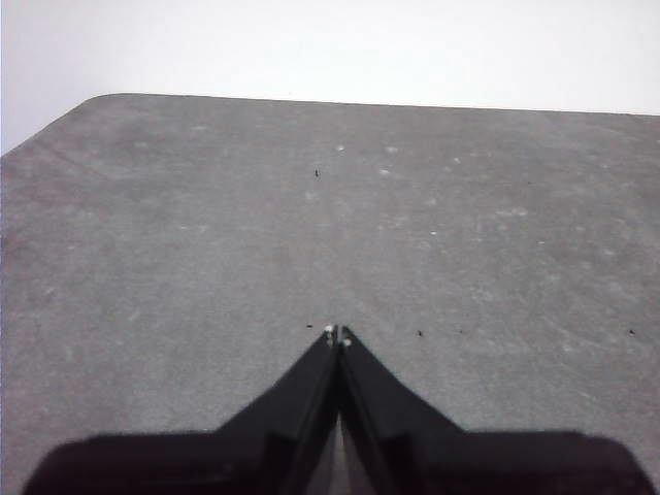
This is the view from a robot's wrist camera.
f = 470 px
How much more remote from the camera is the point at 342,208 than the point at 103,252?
0.079 m
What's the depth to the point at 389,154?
0.568 m
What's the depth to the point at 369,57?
0.698 m
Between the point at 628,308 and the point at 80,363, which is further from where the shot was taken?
the point at 628,308
